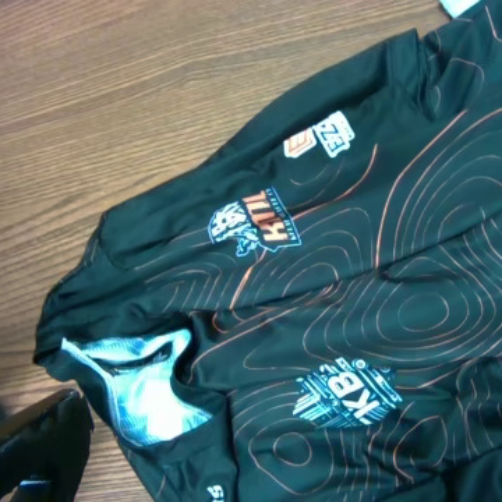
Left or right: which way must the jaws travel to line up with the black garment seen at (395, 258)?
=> right
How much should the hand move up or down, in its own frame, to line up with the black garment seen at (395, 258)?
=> down by 0.068 m
